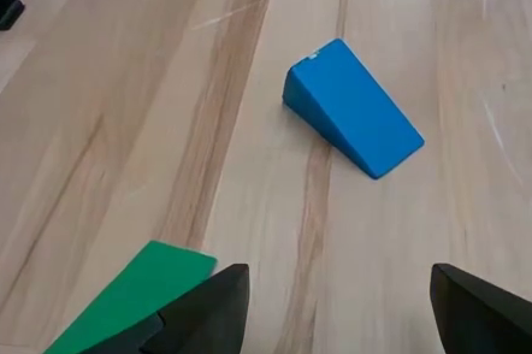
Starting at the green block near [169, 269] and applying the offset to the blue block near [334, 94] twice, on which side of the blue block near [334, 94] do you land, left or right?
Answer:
right
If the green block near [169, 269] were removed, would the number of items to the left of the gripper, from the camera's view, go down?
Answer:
yes
